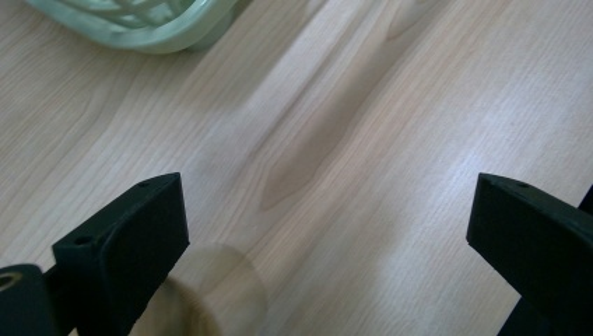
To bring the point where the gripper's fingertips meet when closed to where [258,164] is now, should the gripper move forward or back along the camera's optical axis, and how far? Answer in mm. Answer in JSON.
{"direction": "forward", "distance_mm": 65}

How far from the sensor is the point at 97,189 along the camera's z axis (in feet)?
0.593

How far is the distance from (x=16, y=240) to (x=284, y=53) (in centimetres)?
19.5

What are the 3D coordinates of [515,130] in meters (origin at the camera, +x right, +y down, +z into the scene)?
(0.127, -0.022, 0.175)

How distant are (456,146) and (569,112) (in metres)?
0.069

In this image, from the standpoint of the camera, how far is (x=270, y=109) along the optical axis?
18.3 cm

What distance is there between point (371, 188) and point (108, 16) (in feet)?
0.502

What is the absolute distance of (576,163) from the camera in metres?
0.170

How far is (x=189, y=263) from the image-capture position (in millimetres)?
171

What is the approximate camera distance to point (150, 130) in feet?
0.606

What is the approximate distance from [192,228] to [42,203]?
0.094 metres

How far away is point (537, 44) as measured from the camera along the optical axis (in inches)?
7.17

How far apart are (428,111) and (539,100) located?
65 mm

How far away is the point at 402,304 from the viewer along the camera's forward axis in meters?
0.163

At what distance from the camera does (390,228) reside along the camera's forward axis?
17.0 cm

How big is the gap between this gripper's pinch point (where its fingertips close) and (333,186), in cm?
6.2

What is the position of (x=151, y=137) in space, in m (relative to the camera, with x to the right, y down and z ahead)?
(-0.088, -0.018, 0.184)

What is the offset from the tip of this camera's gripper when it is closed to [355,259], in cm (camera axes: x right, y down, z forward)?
(2.3, 4.3, 5.5)

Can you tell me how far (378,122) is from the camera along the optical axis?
0.179 meters

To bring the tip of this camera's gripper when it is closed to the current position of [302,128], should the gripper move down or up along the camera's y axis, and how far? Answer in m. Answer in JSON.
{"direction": "up", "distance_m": 0.031}

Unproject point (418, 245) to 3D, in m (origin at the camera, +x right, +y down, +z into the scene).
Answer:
(0.068, 0.043, 0.168)

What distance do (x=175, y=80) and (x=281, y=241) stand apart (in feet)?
0.389
